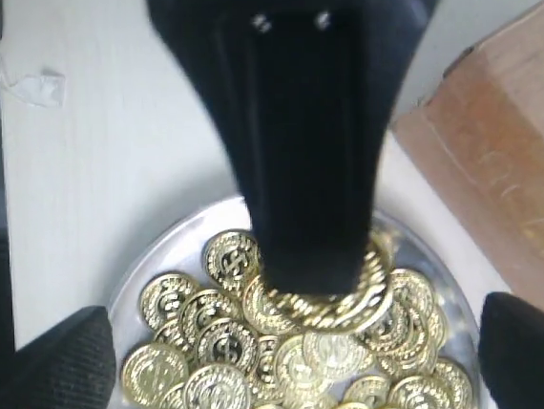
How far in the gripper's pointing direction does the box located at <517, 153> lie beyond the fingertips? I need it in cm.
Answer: Around 8.8 centimeters to go.
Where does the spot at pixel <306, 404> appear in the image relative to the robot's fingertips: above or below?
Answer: The spot at pixel <306, 404> appears below the robot's fingertips in the image.
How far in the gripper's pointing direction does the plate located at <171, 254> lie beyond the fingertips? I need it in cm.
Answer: Around 13.3 centimeters to go.
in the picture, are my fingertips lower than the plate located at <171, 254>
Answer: Yes.
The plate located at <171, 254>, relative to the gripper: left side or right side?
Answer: The answer is left.
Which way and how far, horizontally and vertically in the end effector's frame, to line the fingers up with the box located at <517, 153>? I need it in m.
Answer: The alignment correction needed for the box located at <517, 153> in gripper coordinates is 0.094 meters to the right and 0.024 meters up.
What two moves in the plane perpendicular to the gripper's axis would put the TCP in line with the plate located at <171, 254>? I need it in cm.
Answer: You'd move 6.4 centimeters to the left and 4.4 centimeters down.
